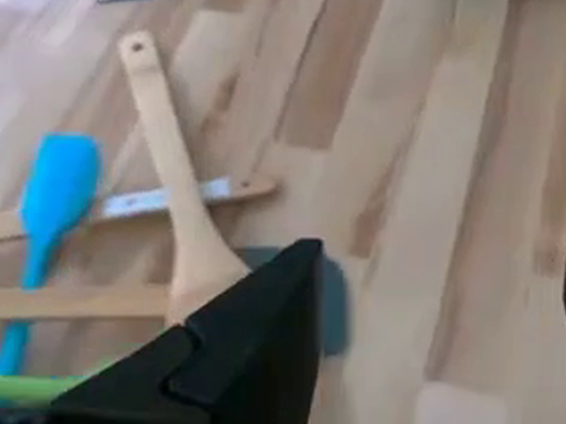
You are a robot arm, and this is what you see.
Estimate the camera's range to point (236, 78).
Looks like 45.3 centimetres.
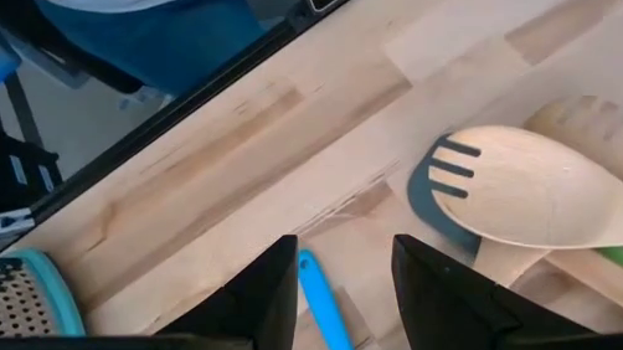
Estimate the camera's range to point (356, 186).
Looks like 28.2 centimetres.
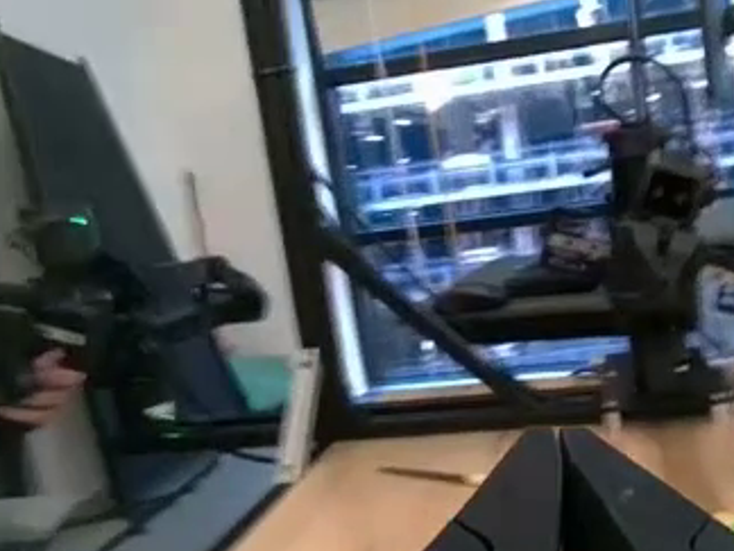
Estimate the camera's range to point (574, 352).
Looks like 109.8 centimetres.
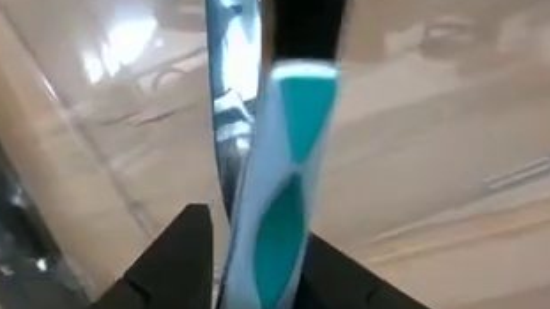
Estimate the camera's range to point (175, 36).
Looks like 16.5 centimetres.
